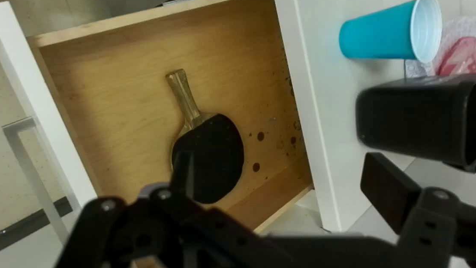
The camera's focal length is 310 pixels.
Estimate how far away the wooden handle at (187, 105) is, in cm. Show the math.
Actual span ~ 10.1 cm
Opposite edges: (174, 71), (196, 126)
Span in the image = sqrt((196 - 174)**2 + (126 - 71)**2) = 59 px
Depth = focal length * actual span / span in the image = 310 * 10.1 / 59 = 53.1 cm
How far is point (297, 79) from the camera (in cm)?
49.7
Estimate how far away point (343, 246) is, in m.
0.092
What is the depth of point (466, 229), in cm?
11.2
